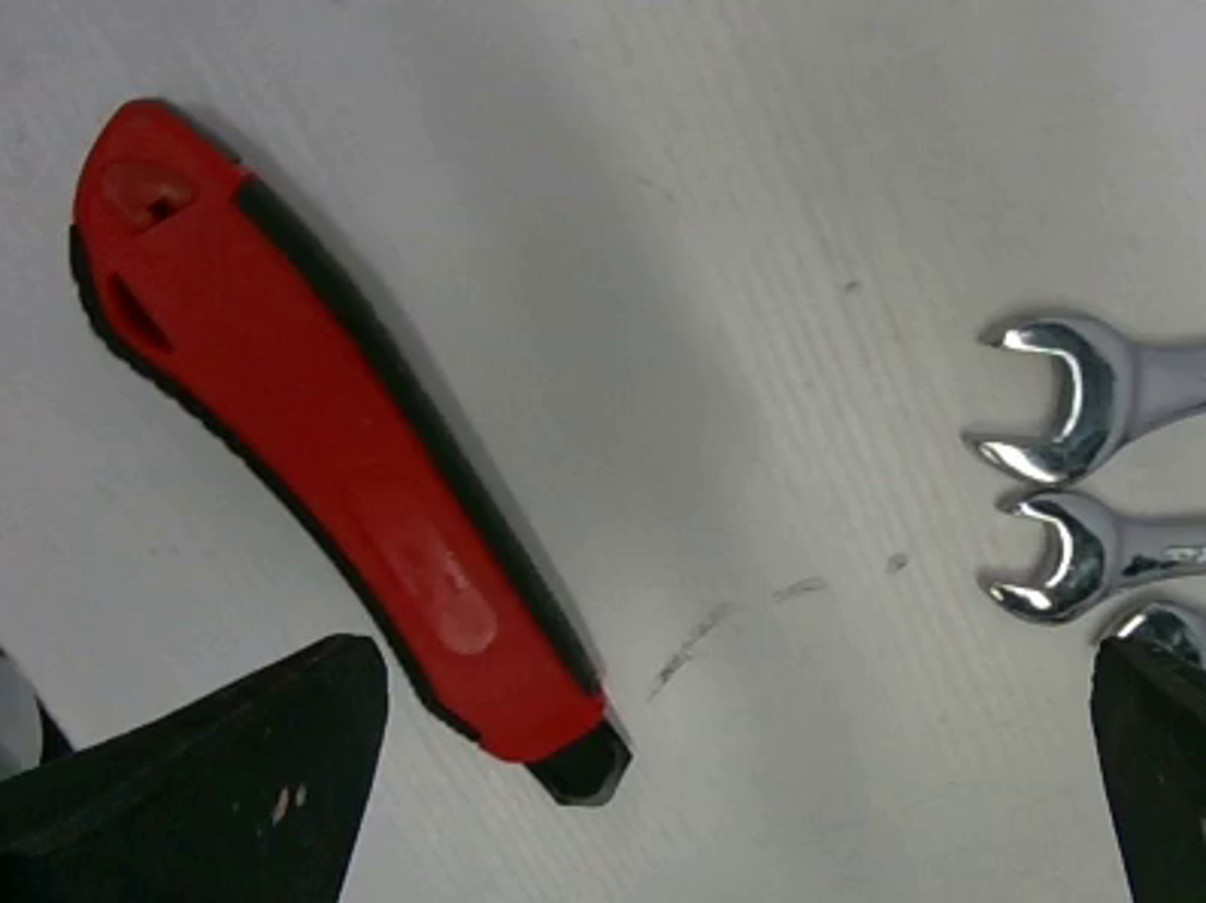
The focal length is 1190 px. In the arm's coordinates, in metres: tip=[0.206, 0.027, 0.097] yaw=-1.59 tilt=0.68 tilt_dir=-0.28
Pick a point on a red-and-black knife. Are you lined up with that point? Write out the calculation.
Red-and-black knife: pixel (210, 289)
Spot straight below the gripper: (652, 499)
Error right in the picture ≈ -0.077 m
Error up in the picture ≈ 0.045 m
Picture right, in the arm's axes = (cos(yaw), sin(yaw)) = (cos(-1.59), sin(-1.59)) = (-0.019, -1.000)
Picture up, in the arm's axes = (-sin(yaw), cos(yaw)) = (1.000, -0.019)
Move = error right × picture right + error up × picture up = -0.077 × (-0.019, -1.000) + 0.045 × (1.000, -0.019) = (0.046, 0.076) m
Target = tip + move = (0.206, 0.027) + (0.046, 0.076) = (0.252, 0.103) m
Length of the move = √(0.046² + 0.076²) = 0.089 m
Lined up (within 0.02 m)? 0.089 ≥ 0.02, so no
